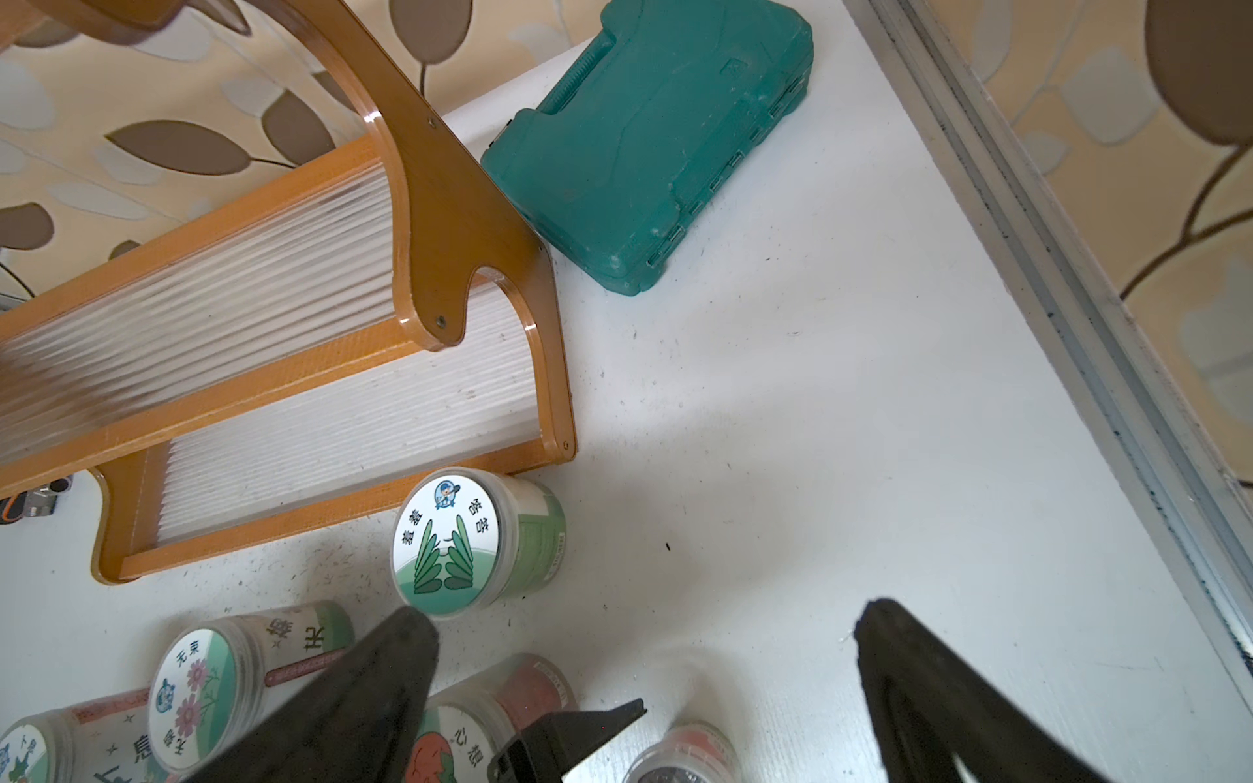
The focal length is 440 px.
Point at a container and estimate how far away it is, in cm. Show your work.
Position in the image: (480, 526)
Endpoints: (393, 536), (562, 554)
Size in pixels = √((562 - 393)² + (554 - 536)²) = 170 px
True size ≈ 11.2 cm
Depth = focal length · true size / size in pixels = 440 · 11.2 / 170 = 29.0 cm
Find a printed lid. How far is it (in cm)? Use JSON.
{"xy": [446, 545], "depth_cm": 26.9}
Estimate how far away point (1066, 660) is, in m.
0.242
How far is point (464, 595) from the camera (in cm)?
25.7
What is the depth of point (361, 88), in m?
0.206
